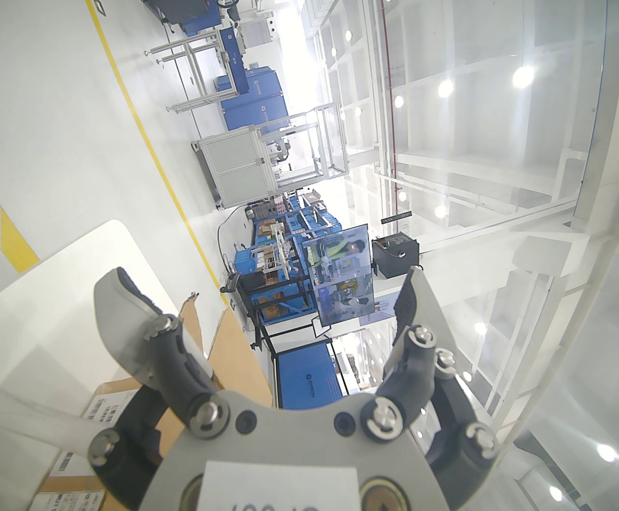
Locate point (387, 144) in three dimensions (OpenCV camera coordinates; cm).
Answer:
(259.5, -324.6, 642.8)

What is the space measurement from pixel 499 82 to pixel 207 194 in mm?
4826

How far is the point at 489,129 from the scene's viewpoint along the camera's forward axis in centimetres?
383.3

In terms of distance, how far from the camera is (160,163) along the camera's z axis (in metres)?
1.93

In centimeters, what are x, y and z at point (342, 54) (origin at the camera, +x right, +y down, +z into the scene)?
(146.9, -647.0, 700.8)

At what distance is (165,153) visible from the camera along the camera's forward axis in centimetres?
207.0

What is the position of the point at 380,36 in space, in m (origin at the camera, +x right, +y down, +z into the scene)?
(2.194, -5.755, 5.588)

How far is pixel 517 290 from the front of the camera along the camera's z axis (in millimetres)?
3776

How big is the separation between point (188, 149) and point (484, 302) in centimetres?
559.0

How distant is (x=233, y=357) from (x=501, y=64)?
537.8cm

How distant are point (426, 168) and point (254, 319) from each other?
17.654 feet

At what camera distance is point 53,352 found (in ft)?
0.86

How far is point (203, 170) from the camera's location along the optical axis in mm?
3084

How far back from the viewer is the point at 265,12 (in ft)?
22.55

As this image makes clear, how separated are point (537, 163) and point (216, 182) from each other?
4.79 metres

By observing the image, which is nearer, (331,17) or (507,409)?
(507,409)

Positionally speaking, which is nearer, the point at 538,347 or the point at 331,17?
the point at 538,347

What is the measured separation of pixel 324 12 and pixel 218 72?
13.184 feet

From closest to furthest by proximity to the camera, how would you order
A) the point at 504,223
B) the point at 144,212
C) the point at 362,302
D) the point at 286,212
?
1. the point at 144,212
2. the point at 362,302
3. the point at 504,223
4. the point at 286,212

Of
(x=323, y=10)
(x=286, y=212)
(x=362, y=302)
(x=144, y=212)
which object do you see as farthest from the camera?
(x=323, y=10)

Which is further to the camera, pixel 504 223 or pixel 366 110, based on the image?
pixel 366 110

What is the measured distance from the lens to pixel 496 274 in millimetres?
3983

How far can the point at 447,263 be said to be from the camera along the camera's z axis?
159.74 inches
